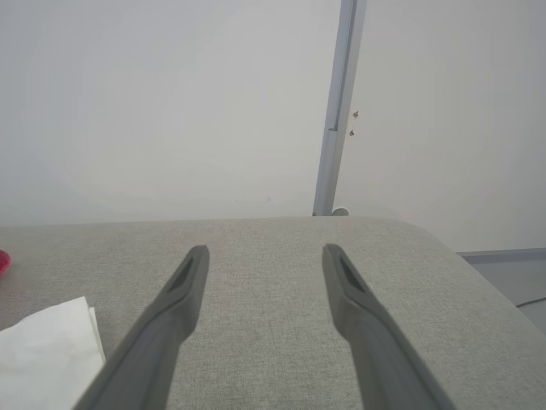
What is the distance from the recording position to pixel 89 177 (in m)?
0.492

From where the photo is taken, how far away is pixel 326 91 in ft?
1.667

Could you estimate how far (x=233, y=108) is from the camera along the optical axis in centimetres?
49.0

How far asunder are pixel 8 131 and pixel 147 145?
0.715 ft

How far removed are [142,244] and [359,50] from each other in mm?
507

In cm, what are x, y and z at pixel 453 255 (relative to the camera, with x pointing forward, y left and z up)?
(40.1, -25.1, -7.1)

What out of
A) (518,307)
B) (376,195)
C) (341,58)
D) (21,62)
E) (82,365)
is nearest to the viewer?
(82,365)

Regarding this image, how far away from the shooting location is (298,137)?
0.542 m

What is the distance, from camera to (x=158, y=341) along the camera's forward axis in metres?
0.068

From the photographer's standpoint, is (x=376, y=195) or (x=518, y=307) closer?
(x=376, y=195)

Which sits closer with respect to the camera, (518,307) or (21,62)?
(21,62)

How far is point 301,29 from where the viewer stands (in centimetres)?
45.3

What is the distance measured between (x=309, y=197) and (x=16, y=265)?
0.491 metres

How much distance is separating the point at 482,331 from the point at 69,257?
0.440 m

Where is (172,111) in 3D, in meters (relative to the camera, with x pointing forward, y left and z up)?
(0.471, 0.173, 0.159)

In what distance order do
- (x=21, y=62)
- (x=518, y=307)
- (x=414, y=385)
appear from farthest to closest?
(x=518, y=307)
(x=21, y=62)
(x=414, y=385)

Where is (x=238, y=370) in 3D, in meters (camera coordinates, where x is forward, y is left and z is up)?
(0.211, 0.027, -0.125)

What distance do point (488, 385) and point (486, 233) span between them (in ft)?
2.600

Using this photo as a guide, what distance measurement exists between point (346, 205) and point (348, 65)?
1.060 ft

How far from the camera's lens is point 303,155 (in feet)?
1.849

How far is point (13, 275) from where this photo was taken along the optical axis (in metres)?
0.275

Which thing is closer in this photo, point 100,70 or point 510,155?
point 100,70

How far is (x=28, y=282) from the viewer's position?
10.53 inches
